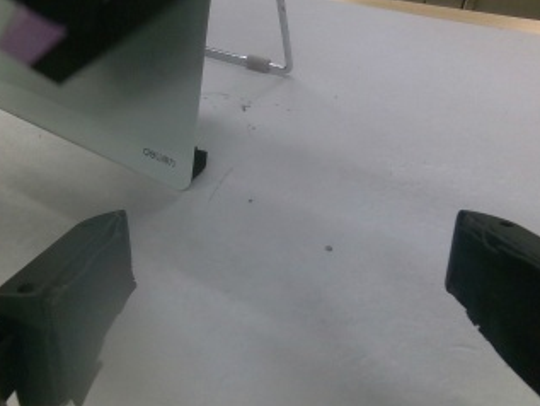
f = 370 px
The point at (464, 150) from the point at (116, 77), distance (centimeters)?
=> 19.2 cm
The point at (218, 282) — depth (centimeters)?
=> 15.1 cm
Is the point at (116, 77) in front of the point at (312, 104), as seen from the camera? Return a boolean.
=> true
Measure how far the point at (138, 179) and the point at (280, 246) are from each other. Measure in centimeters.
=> 8.7 cm
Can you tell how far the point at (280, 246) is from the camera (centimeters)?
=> 16.4 cm
